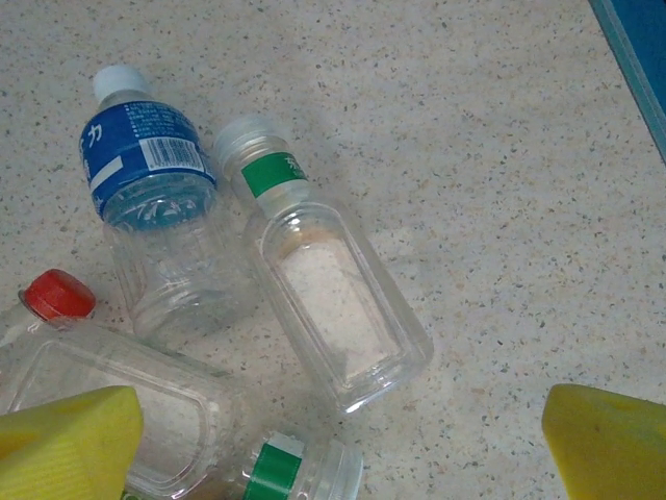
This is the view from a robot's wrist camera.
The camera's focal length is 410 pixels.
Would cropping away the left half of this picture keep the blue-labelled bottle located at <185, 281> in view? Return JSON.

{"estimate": "no"}

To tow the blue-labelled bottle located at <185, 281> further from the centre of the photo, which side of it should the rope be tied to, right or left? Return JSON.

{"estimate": "left"}

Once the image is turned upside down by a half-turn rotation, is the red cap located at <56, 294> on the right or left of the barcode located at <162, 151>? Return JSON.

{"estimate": "right"}

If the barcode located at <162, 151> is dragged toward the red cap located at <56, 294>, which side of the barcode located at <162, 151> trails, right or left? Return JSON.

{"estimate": "right"}

